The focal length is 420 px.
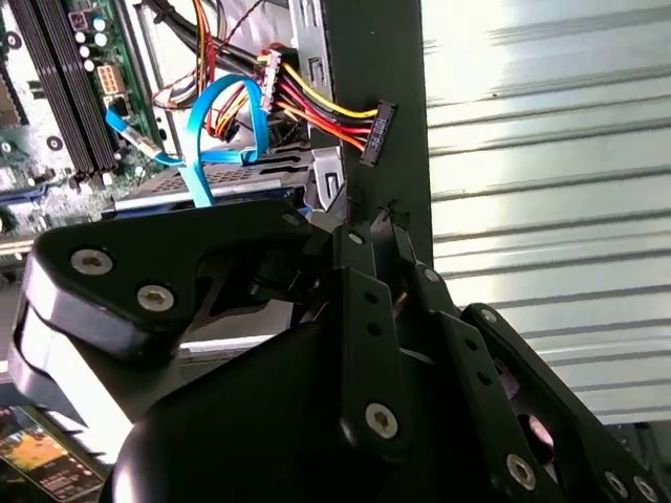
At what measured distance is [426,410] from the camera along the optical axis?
0.080 metres

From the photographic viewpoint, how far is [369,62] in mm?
163

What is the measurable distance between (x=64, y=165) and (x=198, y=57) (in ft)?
0.577

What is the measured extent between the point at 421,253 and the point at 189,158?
115mm

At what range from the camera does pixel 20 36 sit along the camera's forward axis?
305 millimetres

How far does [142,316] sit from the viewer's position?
0.065 metres

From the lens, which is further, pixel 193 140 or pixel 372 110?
pixel 193 140

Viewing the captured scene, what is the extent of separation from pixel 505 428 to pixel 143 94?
348 millimetres

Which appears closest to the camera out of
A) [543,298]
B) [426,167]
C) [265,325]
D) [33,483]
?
[426,167]

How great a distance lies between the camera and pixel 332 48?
6.36 inches

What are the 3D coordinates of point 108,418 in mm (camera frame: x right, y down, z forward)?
(-35, 26, 64)

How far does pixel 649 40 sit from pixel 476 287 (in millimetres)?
241

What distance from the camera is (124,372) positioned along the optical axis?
0.067m

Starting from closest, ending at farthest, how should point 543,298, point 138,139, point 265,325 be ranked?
point 265,325 < point 138,139 < point 543,298

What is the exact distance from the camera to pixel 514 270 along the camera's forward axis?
400mm

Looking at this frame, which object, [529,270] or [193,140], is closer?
[193,140]

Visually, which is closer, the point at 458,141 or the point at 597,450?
the point at 597,450

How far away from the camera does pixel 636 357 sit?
440mm

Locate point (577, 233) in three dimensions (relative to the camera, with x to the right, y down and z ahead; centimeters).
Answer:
(22.6, -1.5, 38.2)

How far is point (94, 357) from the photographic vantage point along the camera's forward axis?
0.217 feet

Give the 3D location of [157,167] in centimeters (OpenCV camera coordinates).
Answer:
(-14.6, -6.9, 34.3)

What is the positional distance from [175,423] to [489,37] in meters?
0.349

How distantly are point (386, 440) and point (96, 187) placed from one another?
1.214ft
